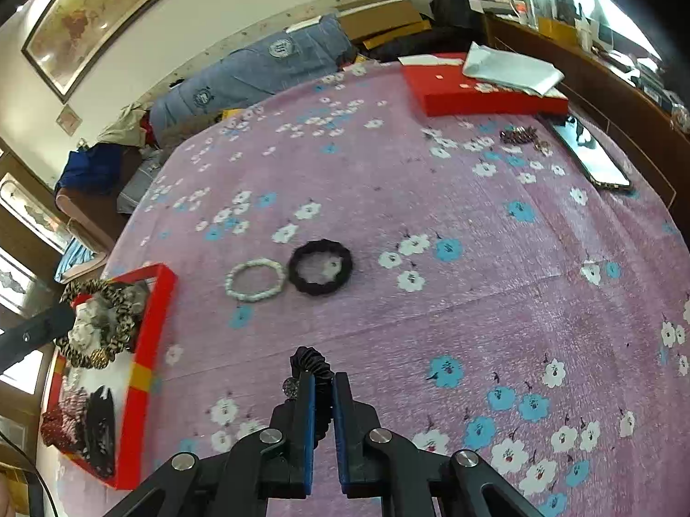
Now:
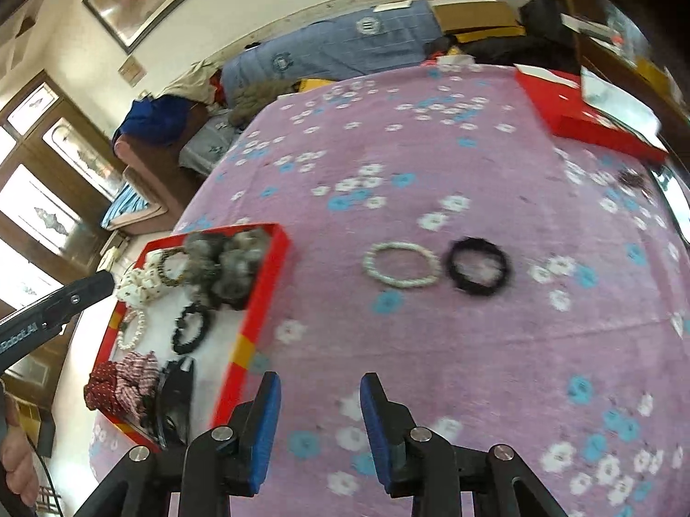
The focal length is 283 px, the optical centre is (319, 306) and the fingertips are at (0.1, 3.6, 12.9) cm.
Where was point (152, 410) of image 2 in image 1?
[82, 435]
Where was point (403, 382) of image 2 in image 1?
[252, 386]
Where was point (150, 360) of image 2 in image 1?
[81, 395]
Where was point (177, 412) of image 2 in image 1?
[107, 436]
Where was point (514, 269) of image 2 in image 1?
[358, 261]
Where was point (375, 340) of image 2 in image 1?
[231, 352]
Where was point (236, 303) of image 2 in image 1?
[130, 337]
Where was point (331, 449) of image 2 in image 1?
[208, 453]
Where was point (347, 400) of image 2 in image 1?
[214, 407]
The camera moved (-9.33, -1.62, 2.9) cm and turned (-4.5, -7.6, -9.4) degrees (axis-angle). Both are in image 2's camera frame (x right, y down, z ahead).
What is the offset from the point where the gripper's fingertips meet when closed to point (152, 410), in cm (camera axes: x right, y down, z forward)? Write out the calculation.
Same point in image 1: (82, 435)
Lens distortion: too large to triangulate
Depth by eye: about 22.7 cm
Right of the camera: about -16.2 cm
Down from the camera: about 10.1 cm
Offset = (right, down, depth) - fingertips = (-16.2, 10.1, 22.7) - (0.1, 3.6, 12.9) = (-16.3, 6.5, 9.8) cm
Between the fingers? no
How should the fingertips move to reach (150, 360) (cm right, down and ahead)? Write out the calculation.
Same point in image 1: (81, 395)
Lens distortion: too large to triangulate
Depth by eye: about 26.5 cm
Right of the camera: about -18.4 cm
Down from the camera: about 5.9 cm
Offset = (right, down, depth) - fingertips = (-18.4, 5.9, 26.5) - (0.1, 3.6, 12.9) = (-18.5, 2.3, 13.6) cm
Between the fingers? no
